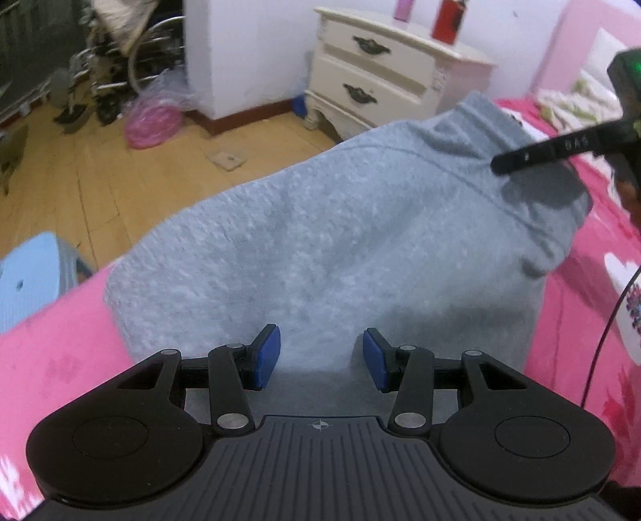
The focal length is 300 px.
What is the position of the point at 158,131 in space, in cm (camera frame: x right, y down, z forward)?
(-66.8, -54.9, 101.1)

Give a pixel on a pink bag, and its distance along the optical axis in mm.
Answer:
[152, 124], 979 mm

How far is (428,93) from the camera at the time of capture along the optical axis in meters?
0.757

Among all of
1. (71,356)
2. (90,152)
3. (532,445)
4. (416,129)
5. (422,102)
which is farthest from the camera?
(90,152)

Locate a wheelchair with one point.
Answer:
(132, 60)

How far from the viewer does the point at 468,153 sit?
225 millimetres

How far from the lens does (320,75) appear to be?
0.997 m

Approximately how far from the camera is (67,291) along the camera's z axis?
398mm

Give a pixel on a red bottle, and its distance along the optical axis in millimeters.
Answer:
(447,20), 621 millimeters

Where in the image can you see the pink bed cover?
[60, 360]

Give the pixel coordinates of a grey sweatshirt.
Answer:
(341, 240)

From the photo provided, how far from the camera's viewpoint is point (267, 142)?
113.0 cm

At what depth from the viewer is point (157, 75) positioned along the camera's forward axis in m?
1.035

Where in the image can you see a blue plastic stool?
[28, 284]

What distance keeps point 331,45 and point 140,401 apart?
117.0cm

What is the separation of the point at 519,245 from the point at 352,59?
0.961 m

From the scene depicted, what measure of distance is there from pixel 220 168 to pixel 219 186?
0.331ft

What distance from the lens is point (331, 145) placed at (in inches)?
46.32

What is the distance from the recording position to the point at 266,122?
47.88 inches

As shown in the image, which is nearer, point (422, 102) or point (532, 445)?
point (532, 445)

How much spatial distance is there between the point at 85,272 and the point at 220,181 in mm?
544

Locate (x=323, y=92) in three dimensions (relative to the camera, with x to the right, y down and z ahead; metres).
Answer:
(0.001, -0.673, 1.037)

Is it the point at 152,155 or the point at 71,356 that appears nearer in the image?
the point at 71,356
